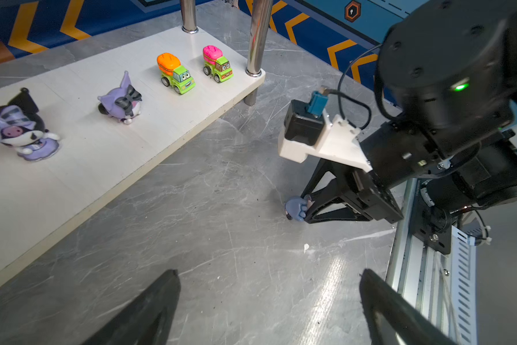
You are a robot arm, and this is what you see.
(1) Needed: the hand-frame displacement taking the fingertips to the purple horned toy at pixel x=120, y=105.
Solution: left 170 millimeters; up 50 millimeters; forward 164 millimeters
